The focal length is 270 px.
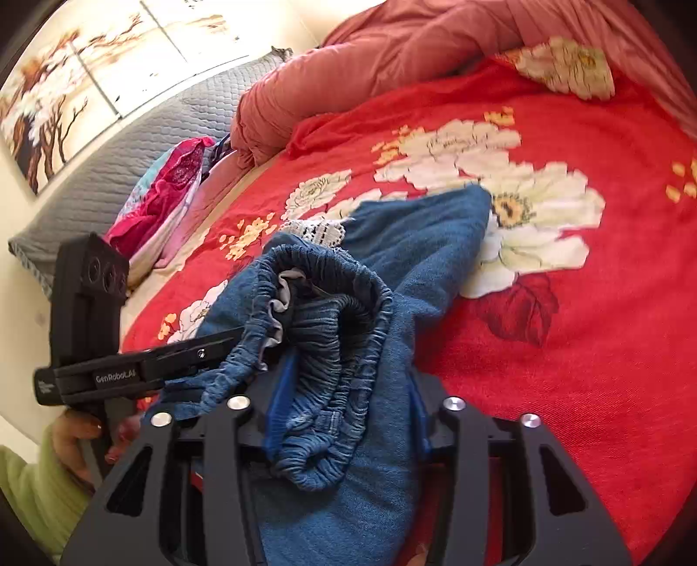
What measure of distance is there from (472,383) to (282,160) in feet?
2.059

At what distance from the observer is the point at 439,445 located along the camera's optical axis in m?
0.062

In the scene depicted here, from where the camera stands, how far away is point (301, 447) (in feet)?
0.276

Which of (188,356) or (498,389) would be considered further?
(188,356)

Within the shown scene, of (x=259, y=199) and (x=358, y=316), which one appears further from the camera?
(x=259, y=199)

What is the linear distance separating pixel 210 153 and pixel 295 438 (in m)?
1.337

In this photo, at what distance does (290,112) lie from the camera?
0.598 metres

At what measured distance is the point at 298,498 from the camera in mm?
84

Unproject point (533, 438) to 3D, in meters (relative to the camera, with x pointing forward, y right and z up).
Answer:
(0.055, 0.055, -0.045)

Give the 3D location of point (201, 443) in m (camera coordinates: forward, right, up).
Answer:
(0.060, -0.043, -0.046)

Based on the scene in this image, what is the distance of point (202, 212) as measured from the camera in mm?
764

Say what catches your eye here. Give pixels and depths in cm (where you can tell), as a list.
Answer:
- pink quilt (392,57)
- light green sleeve (31,492)
- gathered elastic waistband (331,331): 10.2 cm
- tree-print painting (65,92)
- grey quilted pillow (131,148)

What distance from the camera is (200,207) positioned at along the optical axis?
775mm

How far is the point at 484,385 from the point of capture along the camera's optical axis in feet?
0.309

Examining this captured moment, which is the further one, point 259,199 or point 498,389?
point 259,199

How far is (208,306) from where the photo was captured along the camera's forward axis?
11.01 inches

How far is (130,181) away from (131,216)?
40.2 centimetres

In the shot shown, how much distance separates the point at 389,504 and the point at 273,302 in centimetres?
9.0
